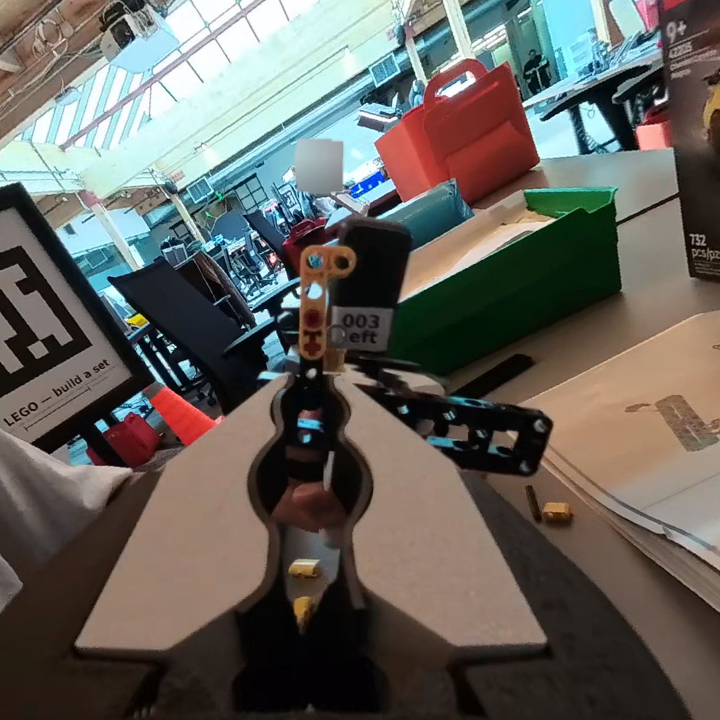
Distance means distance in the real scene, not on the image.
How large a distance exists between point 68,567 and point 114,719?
0.091 ft

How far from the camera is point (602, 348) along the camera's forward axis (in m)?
0.453

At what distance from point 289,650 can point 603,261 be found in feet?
1.549

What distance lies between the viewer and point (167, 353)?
4.064 m

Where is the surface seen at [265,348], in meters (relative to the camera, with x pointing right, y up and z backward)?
(-0.570, 0.038, -2.726)

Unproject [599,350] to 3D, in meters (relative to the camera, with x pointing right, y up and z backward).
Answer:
(0.210, 0.001, -0.453)

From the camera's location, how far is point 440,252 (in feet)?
2.267

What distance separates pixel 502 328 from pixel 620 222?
318 millimetres

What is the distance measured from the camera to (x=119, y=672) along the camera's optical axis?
5.2cm

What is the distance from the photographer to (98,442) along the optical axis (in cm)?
64.7

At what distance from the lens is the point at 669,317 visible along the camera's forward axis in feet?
1.479

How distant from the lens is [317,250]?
0.129m

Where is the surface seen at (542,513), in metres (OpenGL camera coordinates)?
(0.112, -0.100, -0.296)

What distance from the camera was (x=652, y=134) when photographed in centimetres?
304.6

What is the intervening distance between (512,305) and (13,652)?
52.0 centimetres

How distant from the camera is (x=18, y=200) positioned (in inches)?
24.29
